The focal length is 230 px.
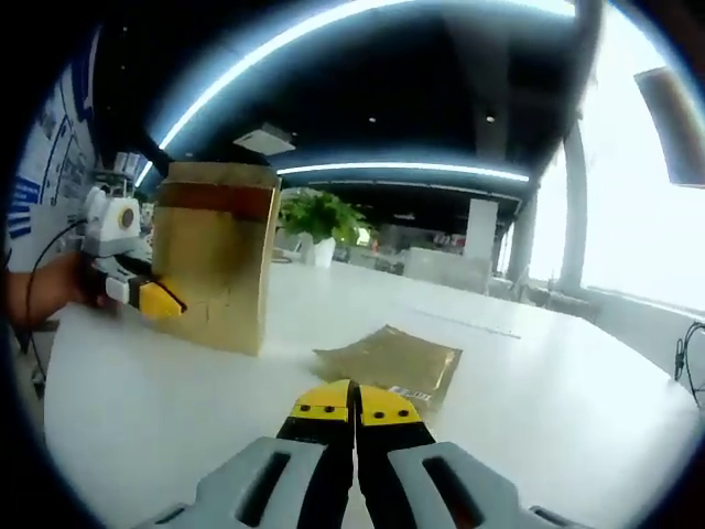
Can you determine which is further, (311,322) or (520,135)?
(520,135)

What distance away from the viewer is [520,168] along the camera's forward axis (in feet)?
10.655

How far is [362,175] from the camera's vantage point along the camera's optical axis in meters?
5.202

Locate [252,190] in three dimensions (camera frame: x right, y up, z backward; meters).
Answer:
(-0.090, 0.066, -0.169)

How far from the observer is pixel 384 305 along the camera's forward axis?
0.493m

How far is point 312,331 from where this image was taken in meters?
0.284

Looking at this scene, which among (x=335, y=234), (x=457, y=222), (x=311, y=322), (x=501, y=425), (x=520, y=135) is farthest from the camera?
(x=457, y=222)

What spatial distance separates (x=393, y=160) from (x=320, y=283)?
406.9 cm

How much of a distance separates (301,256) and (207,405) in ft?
2.986

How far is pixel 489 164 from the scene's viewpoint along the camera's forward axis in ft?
11.256

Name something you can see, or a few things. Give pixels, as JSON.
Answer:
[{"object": "table", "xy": [574, 408]}]

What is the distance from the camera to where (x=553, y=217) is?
2.453 meters

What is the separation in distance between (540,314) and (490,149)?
347.4cm

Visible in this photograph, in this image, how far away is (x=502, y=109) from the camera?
199.6 centimetres

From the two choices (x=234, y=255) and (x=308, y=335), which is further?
(x=308, y=335)

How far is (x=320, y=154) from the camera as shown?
4.326 metres

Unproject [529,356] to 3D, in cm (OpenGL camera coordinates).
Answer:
(25.8, -13.3, -27.8)

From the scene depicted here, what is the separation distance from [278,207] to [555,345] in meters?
0.532
